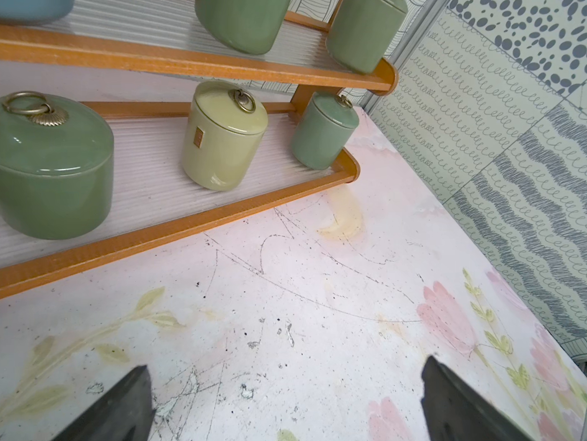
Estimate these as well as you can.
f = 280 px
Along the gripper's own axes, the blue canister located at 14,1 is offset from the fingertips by 12.9 cm left, 11.5 cm up and 9.9 cm forward.
